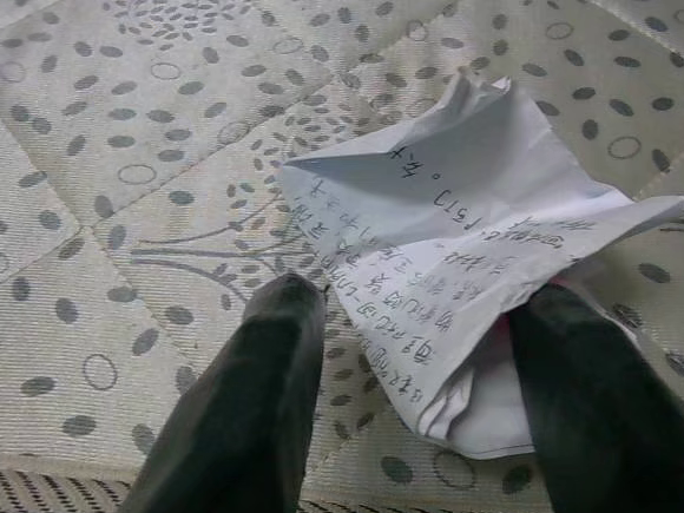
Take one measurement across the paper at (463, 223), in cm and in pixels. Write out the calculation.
Physical size ≈ 7.6 cm
Edges: (370, 362), (539, 111)
Size in the image = √((539 − 370)² + (362 − 111)²) = 303 px
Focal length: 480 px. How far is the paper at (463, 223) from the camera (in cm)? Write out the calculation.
Depth = focal length × physical size / size in the image = 480 × 7.6 / 303 = 12.0 cm
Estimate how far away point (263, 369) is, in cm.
6.6
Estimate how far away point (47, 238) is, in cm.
13.1
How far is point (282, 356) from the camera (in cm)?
6.9
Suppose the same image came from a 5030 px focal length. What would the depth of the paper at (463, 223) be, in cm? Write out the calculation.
Depth = focal length × physical size / size in the image = 5030 × 7.6 / 303 = 126.2 cm
